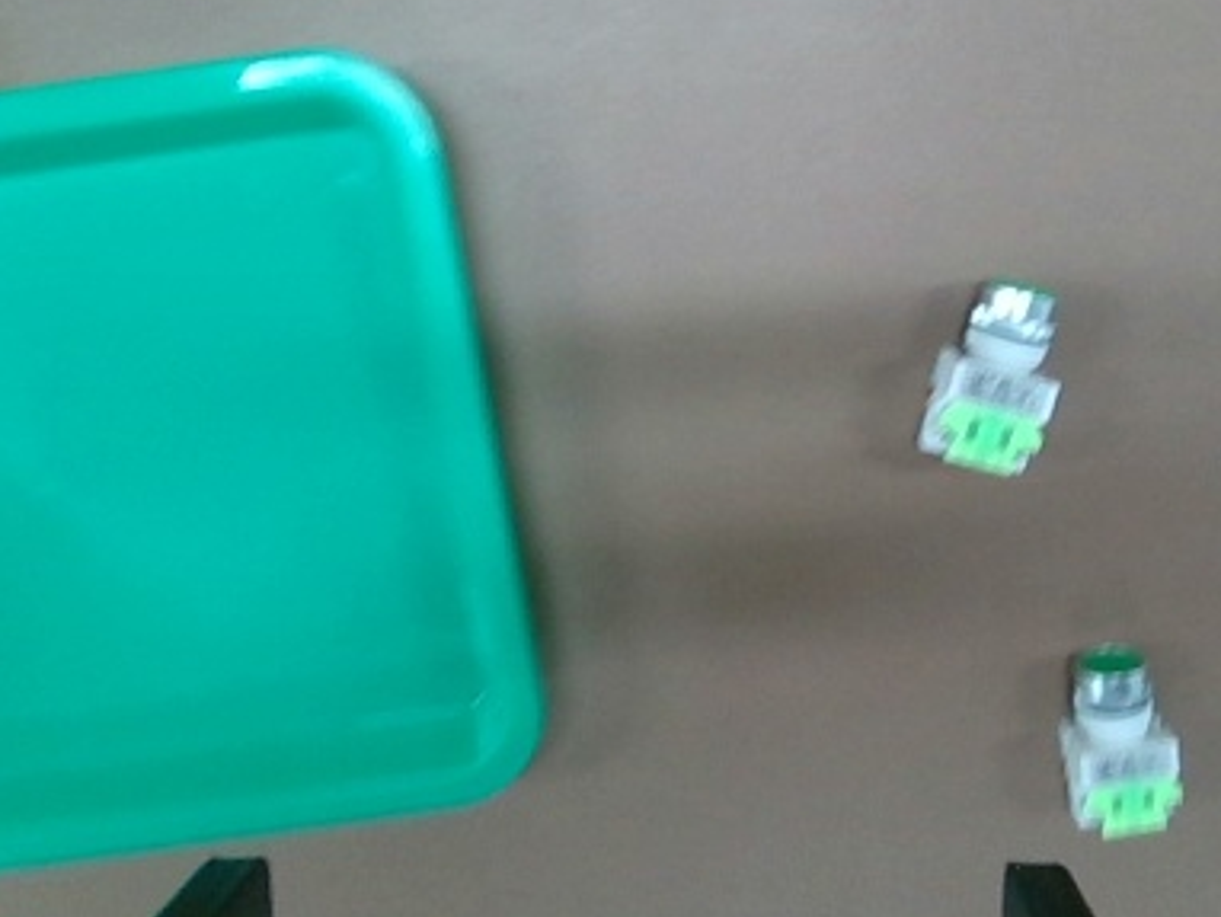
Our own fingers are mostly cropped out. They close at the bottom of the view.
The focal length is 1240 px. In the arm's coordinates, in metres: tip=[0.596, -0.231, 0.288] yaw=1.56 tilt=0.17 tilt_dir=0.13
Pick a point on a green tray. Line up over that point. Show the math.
Green tray: pixel (471, 442)
Where the gripper would land: (670, 392)
Error right in the image ≈ -0.065 m
Error up in the image ≈ -0.008 m
Image right, in the arm's axes = (cos(yaw), sin(yaw)) = (cos(1.56), sin(1.56)) = (0.011, 1.000)
Image up, in the arm's axes = (-sin(yaw), cos(yaw)) = (-1.000, 0.011)
Move = error right · image right + error up · image up = -0.065 · (0.011, 1.000) + (-0.008) · (-1.000, 0.011) = (0.007, -0.065) m
Goal = tip + move = (0.596, -0.231) + (0.007, -0.065) = (0.603, -0.296) m
Distance to move = √(0.007² + (-0.065)²) = 0.065 m
Lined up already (within 0.02 m)? 0.065 ≥ 0.02, so no
